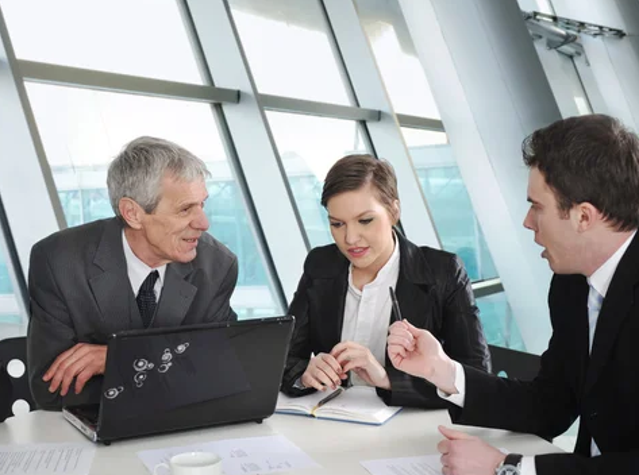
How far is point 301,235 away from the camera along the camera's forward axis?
14.6 feet

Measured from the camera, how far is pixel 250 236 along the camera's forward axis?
178 inches

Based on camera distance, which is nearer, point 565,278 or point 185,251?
point 565,278

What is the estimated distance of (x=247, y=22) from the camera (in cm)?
479

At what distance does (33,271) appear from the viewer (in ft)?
6.92

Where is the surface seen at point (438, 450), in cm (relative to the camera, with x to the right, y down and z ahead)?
(24, 44, 146)

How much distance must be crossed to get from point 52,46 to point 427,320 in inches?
95.5

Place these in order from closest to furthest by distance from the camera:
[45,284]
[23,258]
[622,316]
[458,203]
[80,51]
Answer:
[622,316] → [45,284] → [23,258] → [80,51] → [458,203]

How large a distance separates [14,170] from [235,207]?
1.66 m

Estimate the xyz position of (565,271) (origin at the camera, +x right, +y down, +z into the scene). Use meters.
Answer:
(0.55, 0.08, 1.60)

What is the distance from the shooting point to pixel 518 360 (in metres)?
2.10

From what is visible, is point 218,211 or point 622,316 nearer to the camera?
point 622,316

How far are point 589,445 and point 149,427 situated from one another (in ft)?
3.22

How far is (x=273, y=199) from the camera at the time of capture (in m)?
4.42

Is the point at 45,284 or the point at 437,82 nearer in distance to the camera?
the point at 45,284

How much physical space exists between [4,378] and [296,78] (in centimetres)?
361

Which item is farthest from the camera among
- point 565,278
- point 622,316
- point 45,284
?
point 45,284

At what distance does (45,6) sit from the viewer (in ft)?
11.5

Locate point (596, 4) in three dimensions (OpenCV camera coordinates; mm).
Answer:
(2205, -1857, 5704)

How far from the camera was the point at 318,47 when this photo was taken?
536 centimetres

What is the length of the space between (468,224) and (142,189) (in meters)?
4.58

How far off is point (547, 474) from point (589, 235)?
0.52m

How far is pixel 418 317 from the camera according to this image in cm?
225
